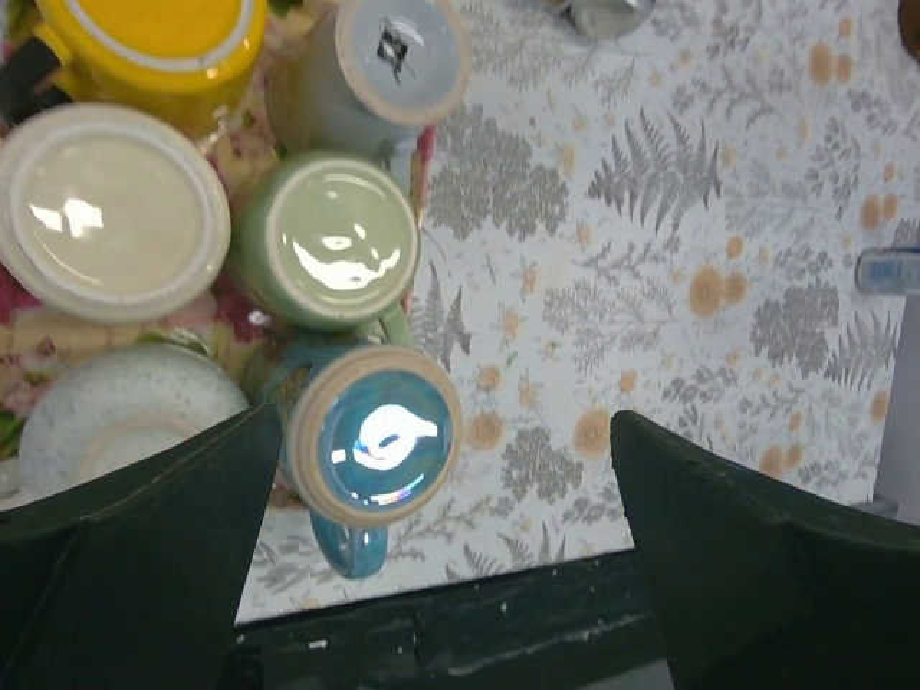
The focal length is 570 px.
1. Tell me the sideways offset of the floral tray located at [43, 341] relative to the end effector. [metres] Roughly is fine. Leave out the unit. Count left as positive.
0.20
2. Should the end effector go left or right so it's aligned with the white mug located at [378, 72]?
left
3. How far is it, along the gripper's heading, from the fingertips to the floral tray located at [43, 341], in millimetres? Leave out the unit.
98
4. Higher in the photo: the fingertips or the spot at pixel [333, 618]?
the fingertips
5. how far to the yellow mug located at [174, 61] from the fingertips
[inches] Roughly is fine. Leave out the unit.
7
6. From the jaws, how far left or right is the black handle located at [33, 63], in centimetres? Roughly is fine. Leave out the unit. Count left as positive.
16
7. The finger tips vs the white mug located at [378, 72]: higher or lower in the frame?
lower
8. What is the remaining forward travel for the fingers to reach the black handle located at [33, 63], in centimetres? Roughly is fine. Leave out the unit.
13
